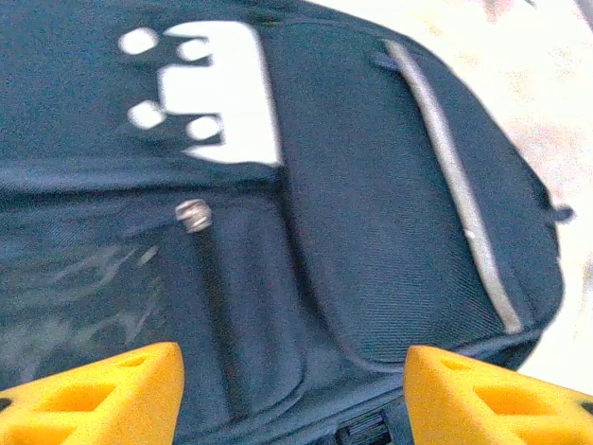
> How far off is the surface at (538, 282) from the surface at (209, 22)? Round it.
27 cm
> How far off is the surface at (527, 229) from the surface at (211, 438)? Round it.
22 cm
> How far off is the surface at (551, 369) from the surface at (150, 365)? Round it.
39 cm
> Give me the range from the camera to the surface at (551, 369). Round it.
34 cm
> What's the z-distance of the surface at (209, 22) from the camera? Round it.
25 cm
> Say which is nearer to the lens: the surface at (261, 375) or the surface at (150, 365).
the surface at (150, 365)
